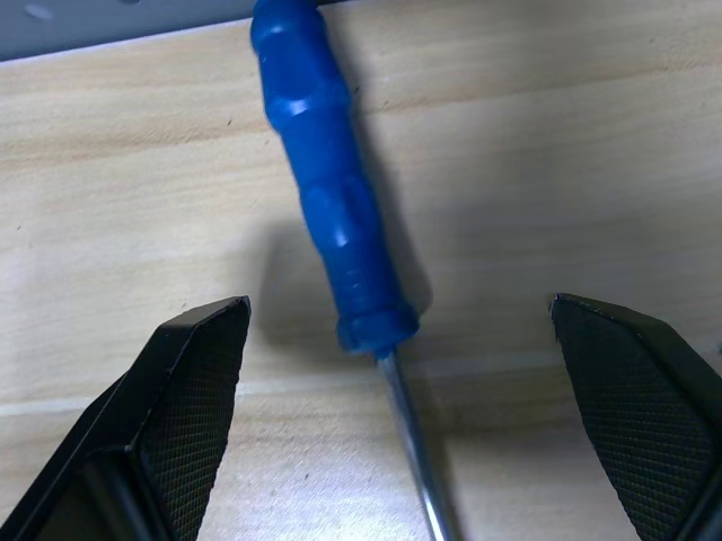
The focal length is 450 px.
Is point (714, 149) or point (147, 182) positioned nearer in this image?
point (714, 149)

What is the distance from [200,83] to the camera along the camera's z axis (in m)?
0.13

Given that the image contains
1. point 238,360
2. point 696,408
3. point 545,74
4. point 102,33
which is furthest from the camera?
point 102,33

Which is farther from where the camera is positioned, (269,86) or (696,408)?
(269,86)

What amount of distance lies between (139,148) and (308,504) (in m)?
0.11

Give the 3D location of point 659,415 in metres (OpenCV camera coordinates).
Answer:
(0.045, 0.021, 0.066)

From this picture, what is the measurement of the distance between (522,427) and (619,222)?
5.5 cm

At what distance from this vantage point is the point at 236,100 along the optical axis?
0.420ft

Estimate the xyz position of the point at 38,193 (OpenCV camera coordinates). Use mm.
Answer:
(-98, -24, 133)

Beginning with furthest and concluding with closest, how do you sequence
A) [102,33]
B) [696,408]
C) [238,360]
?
[102,33] > [238,360] > [696,408]

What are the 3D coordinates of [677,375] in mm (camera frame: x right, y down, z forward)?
(46, 15, 64)

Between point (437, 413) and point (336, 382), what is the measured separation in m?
0.03

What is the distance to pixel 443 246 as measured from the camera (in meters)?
0.11

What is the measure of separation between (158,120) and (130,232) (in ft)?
0.11

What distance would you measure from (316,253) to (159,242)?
0.150ft

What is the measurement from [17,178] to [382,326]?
0.12m

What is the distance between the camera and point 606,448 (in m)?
0.08

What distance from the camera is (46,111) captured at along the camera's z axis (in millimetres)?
138

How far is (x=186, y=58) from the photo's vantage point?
13.3cm

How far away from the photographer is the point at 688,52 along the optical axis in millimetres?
113

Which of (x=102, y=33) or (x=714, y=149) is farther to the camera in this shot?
(x=102, y=33)

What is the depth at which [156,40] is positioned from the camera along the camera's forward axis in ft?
0.44

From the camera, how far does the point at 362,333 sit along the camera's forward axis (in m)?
0.10
